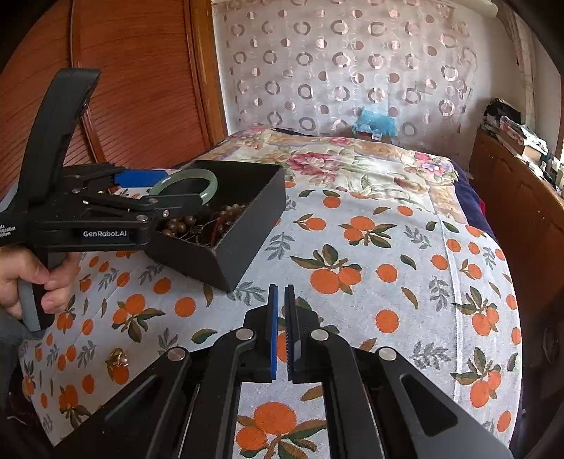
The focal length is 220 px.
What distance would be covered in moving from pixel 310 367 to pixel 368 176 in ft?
3.108

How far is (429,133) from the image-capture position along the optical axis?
4.533ft

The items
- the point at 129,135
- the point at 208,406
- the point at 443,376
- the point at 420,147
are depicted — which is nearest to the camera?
the point at 208,406

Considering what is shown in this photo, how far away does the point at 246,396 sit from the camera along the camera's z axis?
0.386ft

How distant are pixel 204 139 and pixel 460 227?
1366 mm

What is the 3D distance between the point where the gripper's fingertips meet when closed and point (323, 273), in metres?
0.069

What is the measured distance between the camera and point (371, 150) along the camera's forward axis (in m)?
1.062

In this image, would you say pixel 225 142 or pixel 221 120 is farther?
pixel 221 120

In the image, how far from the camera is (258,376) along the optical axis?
0.219ft

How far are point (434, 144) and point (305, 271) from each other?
198.6 cm

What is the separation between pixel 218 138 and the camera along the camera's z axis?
6.678 feet

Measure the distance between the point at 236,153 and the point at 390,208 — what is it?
101.8 cm

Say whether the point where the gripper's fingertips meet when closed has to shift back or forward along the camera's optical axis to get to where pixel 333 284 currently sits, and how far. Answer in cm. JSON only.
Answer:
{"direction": "forward", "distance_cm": 4.9}

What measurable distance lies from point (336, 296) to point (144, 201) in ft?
0.524

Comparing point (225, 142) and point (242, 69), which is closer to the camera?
point (225, 142)

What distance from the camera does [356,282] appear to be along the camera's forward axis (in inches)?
6.96

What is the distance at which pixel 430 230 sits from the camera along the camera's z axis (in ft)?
0.690

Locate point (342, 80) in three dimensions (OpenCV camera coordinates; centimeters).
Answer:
(52.2, -133.3, 143.4)

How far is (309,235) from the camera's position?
8.76 inches

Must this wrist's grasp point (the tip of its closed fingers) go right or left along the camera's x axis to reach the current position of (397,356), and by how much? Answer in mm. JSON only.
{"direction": "right", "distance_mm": 42}

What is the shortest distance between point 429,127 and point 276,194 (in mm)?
1919

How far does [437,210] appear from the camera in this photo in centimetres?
67.4

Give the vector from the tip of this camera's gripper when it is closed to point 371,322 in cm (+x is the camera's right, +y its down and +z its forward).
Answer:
(6.9, 2.9, 2.0)

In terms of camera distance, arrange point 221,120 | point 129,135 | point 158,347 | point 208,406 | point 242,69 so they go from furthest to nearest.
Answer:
point 221,120, point 242,69, point 129,135, point 158,347, point 208,406

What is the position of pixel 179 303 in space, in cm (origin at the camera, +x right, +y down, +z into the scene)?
(-9.1, 5.8, 17.5)

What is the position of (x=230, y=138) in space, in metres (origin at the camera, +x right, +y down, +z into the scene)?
(-0.324, -0.638, 1.262)

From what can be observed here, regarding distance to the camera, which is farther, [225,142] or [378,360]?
[225,142]
